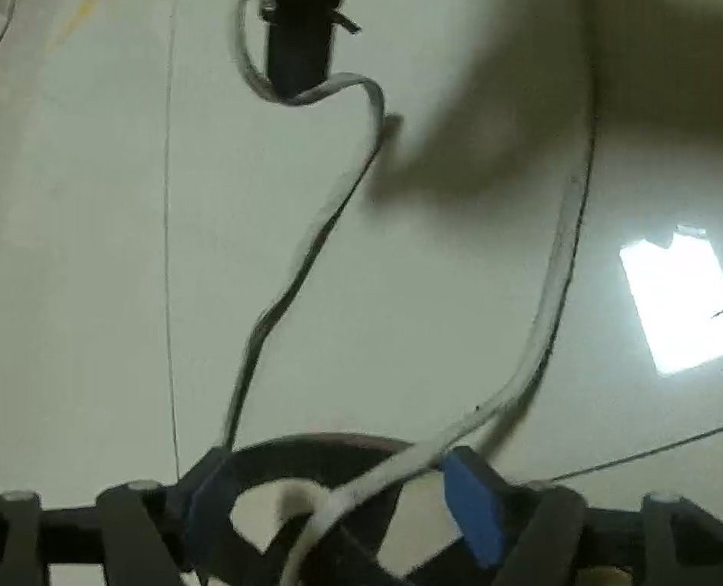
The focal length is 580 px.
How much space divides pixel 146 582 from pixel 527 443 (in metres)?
0.167

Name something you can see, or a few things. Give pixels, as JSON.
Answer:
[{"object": "white lace", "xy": [560, 259]}]

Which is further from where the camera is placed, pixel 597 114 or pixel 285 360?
pixel 285 360

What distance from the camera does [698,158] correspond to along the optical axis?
0.640 ft

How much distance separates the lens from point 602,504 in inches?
7.18

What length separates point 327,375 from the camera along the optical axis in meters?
0.267

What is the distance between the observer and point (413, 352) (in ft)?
0.802

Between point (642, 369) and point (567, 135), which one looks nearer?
point (642, 369)

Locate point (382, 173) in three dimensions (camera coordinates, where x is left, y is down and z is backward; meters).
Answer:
(-0.011, -0.059, -0.281)

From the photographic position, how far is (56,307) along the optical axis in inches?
17.25

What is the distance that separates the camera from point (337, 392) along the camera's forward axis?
0.260 metres

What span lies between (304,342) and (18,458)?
13.06 inches

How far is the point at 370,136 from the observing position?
0.284 m

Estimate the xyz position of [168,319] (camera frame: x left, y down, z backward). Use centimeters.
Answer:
(12.0, 1.6, -34.4)

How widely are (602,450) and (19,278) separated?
0.537m

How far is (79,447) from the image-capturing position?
0.370 meters

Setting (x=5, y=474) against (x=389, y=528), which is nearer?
(x=389, y=528)
